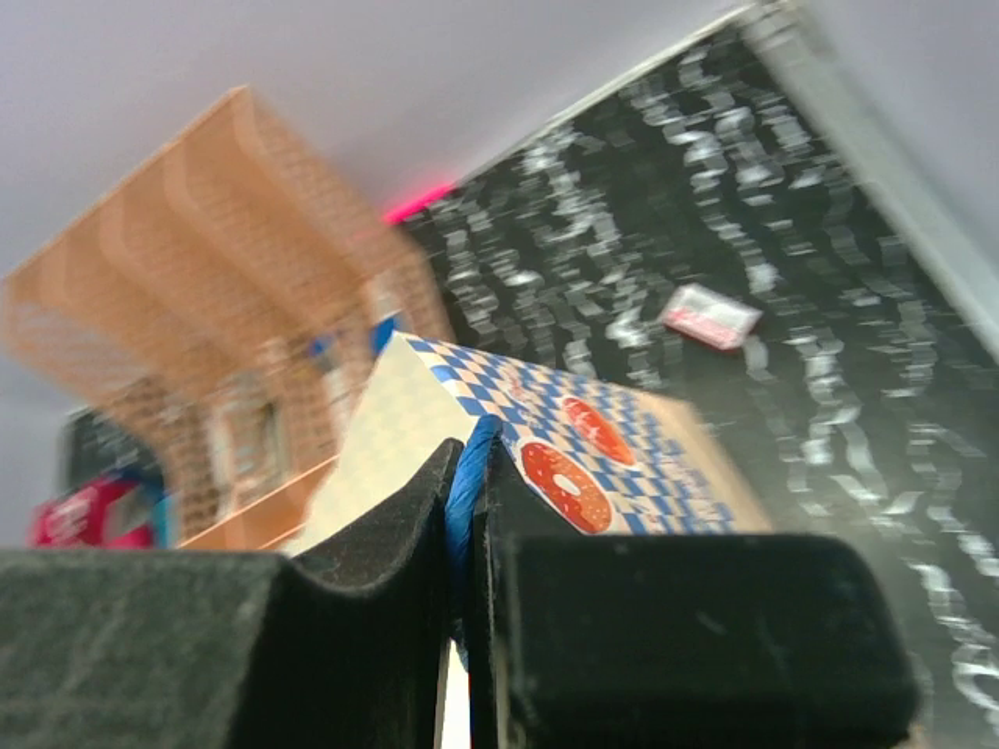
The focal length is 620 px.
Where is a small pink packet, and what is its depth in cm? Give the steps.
Location: (711, 317)
Endpoints: (670, 301), (748, 334)
Size in pixels = sqrt((748 - 670)**2 + (334 - 301)**2) = 85 px
Actual size ~ 7.3 cm
Distance = focal length * actual size / size in pixels = 620 * 7.3 / 85 = 53.2 cm
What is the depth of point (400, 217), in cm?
77.7
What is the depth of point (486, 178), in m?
0.733
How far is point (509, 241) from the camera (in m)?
0.681
